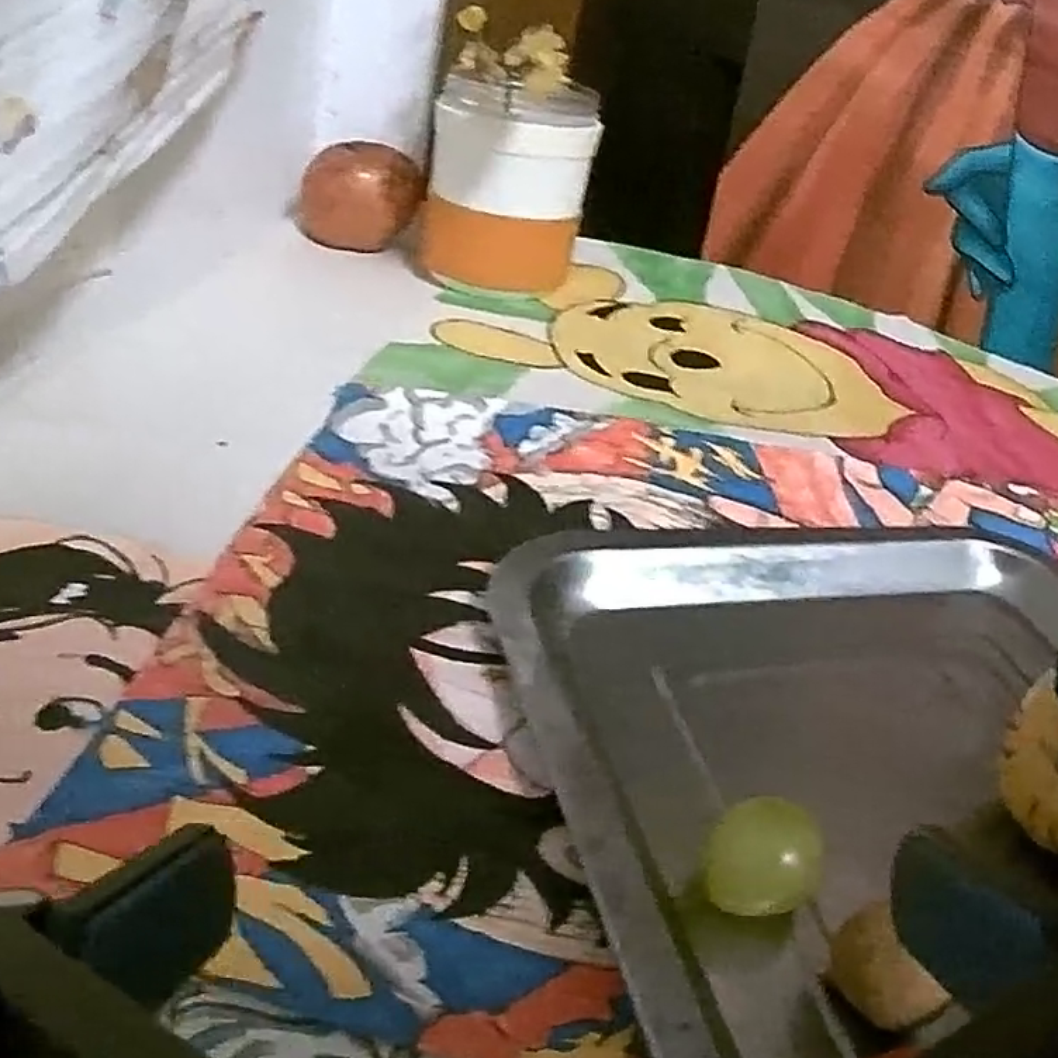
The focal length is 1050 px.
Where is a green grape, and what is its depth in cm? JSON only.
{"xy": [760, 856], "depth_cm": 20.5}
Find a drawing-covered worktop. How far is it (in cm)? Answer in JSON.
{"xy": [130, 424], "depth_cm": 33.9}
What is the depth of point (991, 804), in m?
0.249
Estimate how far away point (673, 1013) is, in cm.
17.4
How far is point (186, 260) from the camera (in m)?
0.452
